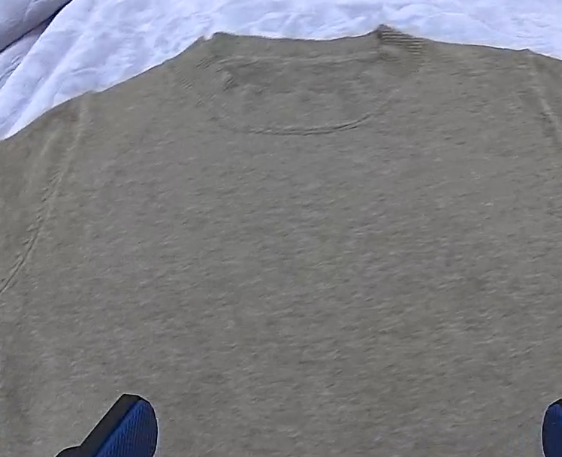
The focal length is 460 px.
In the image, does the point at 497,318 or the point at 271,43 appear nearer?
the point at 497,318

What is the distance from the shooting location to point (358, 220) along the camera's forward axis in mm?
246

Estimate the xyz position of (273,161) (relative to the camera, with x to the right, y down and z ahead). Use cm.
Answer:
(-0.5, -4.0, 27.7)

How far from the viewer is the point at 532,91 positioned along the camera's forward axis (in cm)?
26.8

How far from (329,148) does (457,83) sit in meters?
0.10

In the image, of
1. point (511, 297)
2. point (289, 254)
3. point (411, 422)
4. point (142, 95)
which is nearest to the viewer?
point (411, 422)

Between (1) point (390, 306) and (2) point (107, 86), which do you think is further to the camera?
(2) point (107, 86)

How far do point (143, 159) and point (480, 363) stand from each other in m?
0.23

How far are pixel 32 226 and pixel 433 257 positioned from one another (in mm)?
248

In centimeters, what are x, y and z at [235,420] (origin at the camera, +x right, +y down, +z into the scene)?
(-2.3, 8.9, 20.5)

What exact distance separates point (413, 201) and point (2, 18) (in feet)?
1.46

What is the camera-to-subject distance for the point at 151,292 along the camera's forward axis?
9.71 inches

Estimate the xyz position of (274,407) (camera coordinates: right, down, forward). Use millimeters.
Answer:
(-4, 83, 205)

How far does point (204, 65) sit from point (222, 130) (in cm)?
6.2

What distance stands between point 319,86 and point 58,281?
0.679 feet

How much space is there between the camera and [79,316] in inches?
9.56

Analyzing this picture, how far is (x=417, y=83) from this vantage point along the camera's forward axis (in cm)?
29.0

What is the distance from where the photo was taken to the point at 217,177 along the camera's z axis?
27.8 cm

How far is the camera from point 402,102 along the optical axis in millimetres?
285

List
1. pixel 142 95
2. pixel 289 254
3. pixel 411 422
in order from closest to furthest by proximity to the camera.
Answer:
pixel 411 422
pixel 289 254
pixel 142 95

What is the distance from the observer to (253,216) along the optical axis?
25.9cm

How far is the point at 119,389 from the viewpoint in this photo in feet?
0.72

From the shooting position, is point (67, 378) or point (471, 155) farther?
point (471, 155)
